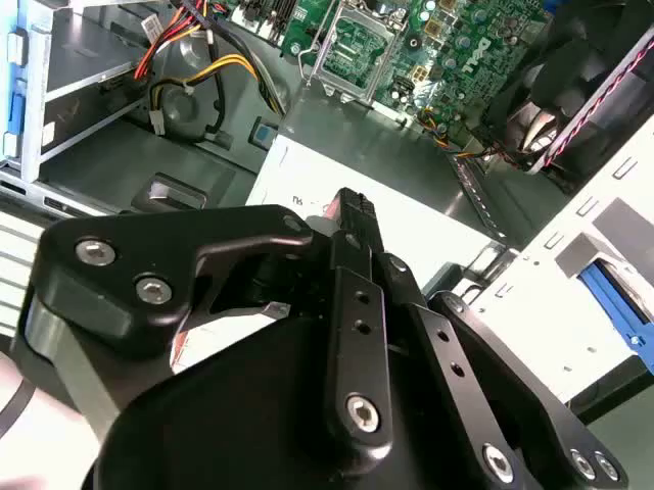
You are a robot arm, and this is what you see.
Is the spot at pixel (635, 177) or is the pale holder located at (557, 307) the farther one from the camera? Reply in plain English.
Of the spot at pixel (635, 177) and the pale holder located at (557, 307), the one sitting further away is the pale holder located at (557, 307).
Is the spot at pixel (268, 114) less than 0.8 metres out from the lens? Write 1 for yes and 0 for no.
1
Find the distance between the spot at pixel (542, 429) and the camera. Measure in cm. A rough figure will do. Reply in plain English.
The spot at pixel (542, 429) lies at roughly 9 centimetres from the camera.
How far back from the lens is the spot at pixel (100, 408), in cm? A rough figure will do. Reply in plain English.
The estimated depth of the spot at pixel (100, 408) from the camera is 6 centimetres.
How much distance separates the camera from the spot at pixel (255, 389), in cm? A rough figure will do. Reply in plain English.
The spot at pixel (255, 389) lies at roughly 7 centimetres from the camera.
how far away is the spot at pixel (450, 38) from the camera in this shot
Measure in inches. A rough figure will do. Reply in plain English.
From the viewpoint of this photo, the spot at pixel (450, 38) is 12 inches away.
